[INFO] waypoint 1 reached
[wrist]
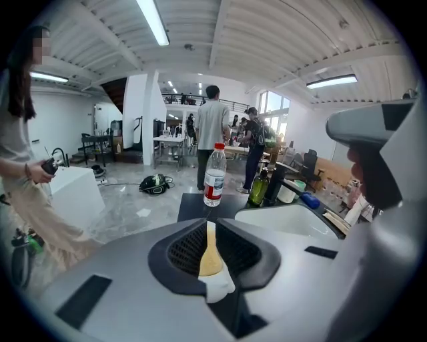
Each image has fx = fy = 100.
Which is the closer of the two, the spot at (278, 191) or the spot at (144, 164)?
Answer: The spot at (278, 191)
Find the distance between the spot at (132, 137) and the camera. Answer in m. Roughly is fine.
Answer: About 2.9 m
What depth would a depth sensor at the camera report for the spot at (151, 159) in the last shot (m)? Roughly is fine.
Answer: About 2.8 m
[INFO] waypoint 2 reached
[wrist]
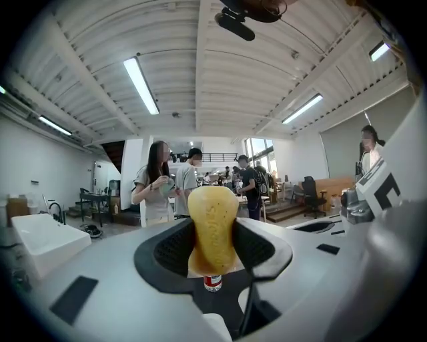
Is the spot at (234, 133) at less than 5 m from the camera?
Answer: Yes
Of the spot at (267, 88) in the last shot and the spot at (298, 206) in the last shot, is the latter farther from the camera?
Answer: Yes
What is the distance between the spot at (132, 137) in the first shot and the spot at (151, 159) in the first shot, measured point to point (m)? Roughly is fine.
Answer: About 1.2 m
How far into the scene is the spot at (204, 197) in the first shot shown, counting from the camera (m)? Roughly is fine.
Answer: About 0.4 m
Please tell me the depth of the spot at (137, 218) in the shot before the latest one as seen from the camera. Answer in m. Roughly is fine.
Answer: About 1.1 m
